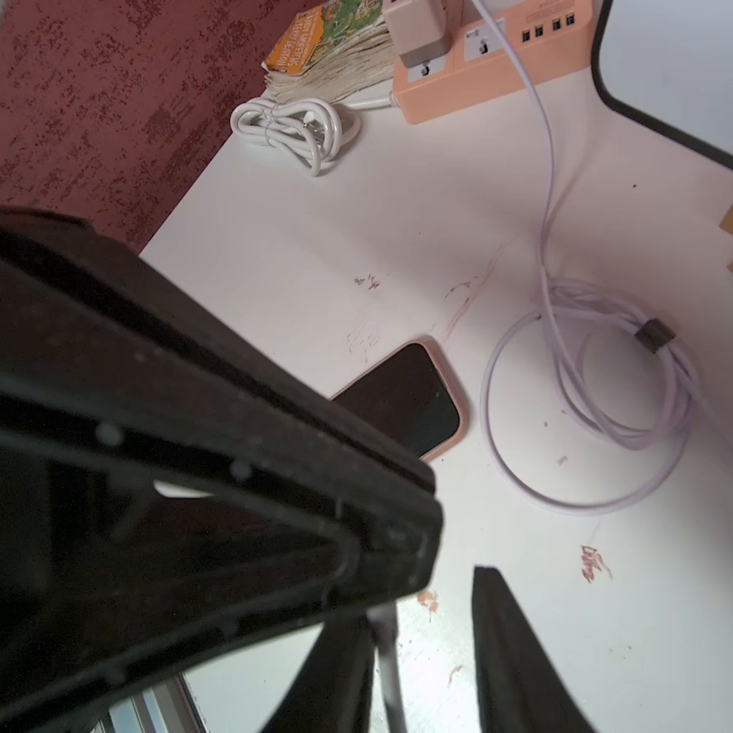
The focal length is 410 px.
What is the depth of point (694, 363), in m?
0.223
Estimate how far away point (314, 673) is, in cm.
6.5
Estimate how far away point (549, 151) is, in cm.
30.4
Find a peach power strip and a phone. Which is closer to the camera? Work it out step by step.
Peach power strip: pixel (547, 29), depth ≈ 30.5 cm
Phone: pixel (404, 395), depth ≈ 27.4 cm
Comparison: 27.4 < 30.5
Closer to the camera: phone
